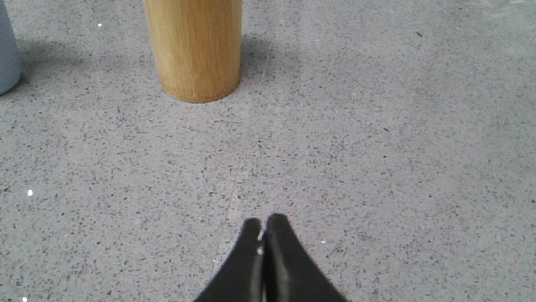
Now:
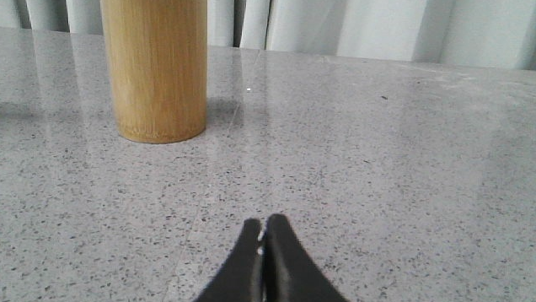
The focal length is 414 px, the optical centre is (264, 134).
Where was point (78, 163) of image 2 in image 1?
[131, 126]
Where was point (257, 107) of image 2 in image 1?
[289, 50]
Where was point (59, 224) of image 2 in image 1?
[125, 198]
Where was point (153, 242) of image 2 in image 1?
[200, 220]
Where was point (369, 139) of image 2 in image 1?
[393, 98]
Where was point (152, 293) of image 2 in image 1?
[203, 271]
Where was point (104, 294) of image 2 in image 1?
[167, 270]
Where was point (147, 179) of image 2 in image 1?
[190, 148]
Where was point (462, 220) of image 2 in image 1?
[458, 204]
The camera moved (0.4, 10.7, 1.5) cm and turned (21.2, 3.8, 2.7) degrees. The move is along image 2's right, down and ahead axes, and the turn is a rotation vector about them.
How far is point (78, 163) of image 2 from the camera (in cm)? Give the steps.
In image 1: (131, 126)
Lens distortion: small
Without the rotation = (131, 126) rotated by (-21.2, -3.8, -2.7) degrees = (93, 295)
Parallax in y = 295 - 163 = 132 px
Pixels from centre = 295 - 134 = 161 px
Depth = (focal length * move down - pixels from centre * move ahead) / parallax = (414 * 10.7 - 161 * 1.5) / 132 = (4429.8 - 241.5) / 132 = 4188.3 / 132 = 31.7 cm
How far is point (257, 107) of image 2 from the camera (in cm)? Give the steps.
In image 1: (289, 50)
Lens distortion: small
Without the rotation = (289, 50) rotated by (-21.2, -3.8, -2.7) degrees = (261, 205)
Parallax in y = 205 - 107 = 98 px
Pixels from centre = 205 - 134 = 71 px
Depth = (focal length * move down - pixels from centre * move ahead) / parallax = (414 * 10.7 - 71 * 1.5) / 98 = (4429.8 - 106.5) / 98 = 4323.3 / 98 = 44.1 cm
